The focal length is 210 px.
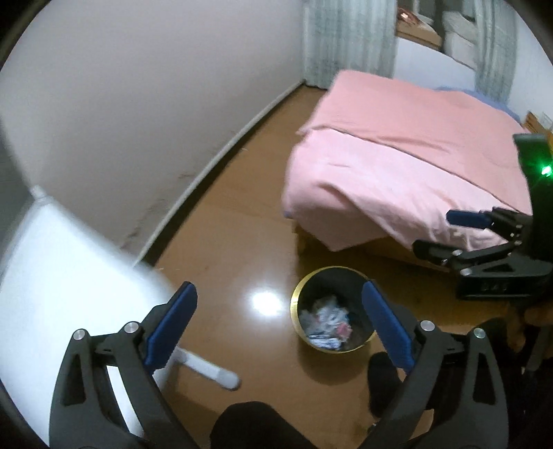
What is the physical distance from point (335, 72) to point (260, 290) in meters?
2.729

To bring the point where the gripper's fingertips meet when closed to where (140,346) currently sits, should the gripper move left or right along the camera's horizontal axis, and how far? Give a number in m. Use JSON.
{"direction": "left", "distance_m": 0.056}

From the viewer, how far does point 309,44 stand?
193.6cm

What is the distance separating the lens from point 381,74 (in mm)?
1972

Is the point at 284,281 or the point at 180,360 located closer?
the point at 180,360

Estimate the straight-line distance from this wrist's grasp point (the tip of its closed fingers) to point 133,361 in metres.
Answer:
0.096

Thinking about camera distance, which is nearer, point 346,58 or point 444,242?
point 444,242

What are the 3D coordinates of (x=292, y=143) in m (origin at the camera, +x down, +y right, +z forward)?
(-0.590, 0.108, 1.456)

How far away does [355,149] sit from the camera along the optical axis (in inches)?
25.01

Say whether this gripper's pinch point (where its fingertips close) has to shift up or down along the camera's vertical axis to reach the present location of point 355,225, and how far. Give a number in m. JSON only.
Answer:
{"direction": "up", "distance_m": 0.033}

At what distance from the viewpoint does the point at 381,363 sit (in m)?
0.545

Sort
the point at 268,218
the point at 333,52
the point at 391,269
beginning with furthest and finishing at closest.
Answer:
the point at 333,52, the point at 268,218, the point at 391,269

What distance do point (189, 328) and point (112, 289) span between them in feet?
2.290

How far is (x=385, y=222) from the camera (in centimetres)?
46.2

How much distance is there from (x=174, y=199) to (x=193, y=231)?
0.596 feet

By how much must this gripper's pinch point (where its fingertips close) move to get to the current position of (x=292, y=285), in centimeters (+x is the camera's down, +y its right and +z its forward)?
(20.0, 5.9, 67.3)

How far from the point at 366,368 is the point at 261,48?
200.1 centimetres

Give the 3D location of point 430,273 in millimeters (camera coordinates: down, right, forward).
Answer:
(226, 708, 778)

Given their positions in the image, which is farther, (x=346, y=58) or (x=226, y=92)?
(x=346, y=58)

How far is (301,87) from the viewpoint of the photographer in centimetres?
244.0

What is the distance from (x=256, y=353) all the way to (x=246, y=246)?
0.452 m

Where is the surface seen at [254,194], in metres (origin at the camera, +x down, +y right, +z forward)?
(-0.161, -0.124, 1.121)

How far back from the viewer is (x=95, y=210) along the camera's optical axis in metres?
0.516

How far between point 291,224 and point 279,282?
0.960 ft

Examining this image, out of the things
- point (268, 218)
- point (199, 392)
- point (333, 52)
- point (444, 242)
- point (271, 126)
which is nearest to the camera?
point (444, 242)

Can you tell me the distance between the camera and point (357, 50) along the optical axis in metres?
1.824

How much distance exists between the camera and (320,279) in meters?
0.604
